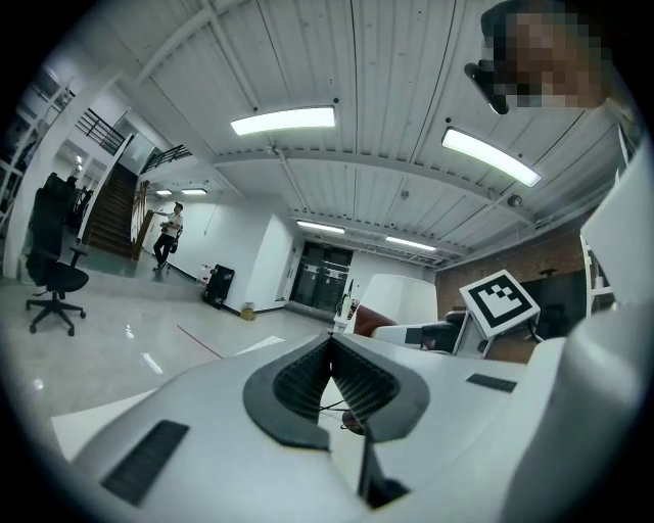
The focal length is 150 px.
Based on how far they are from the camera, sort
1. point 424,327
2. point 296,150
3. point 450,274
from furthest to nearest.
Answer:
point 450,274
point 296,150
point 424,327

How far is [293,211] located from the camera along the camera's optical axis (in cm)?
394.5

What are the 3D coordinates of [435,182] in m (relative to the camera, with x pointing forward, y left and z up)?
(1.674, -1.442, 1.023)

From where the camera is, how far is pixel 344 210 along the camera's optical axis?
11.255ft

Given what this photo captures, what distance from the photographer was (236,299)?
9.550 feet

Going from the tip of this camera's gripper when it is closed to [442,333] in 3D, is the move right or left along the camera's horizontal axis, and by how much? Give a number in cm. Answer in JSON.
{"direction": "right", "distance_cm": 11.7}

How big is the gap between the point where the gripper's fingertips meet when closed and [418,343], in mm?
106

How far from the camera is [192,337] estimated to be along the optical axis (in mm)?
1463

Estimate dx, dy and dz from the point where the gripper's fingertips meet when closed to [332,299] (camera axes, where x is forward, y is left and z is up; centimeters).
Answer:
(448.6, -15.2, -119.3)

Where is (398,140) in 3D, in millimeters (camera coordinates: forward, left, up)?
(1486, -850, 1432)

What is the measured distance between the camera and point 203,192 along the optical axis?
311.3 centimetres

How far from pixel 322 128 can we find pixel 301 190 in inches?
60.11

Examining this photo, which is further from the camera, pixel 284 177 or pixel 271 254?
pixel 271 254

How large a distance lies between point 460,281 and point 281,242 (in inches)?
195.84

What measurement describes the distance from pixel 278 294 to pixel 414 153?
14.487ft

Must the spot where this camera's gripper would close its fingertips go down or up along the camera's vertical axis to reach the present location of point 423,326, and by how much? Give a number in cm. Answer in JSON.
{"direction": "down", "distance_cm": 2.2}

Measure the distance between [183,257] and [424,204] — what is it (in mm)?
5811

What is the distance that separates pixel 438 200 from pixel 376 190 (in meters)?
1.111

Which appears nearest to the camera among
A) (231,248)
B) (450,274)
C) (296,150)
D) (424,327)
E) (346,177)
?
(424,327)

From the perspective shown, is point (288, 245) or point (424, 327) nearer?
point (424, 327)

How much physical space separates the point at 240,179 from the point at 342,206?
7.711ft

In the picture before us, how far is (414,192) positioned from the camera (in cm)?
226.0

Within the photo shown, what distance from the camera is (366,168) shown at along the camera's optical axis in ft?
6.050

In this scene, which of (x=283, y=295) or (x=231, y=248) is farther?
(x=283, y=295)

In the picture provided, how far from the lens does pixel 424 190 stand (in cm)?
213.3

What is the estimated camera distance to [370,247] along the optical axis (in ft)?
15.418

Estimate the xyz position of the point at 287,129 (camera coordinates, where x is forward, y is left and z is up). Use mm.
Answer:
(1666, 531, 1743)
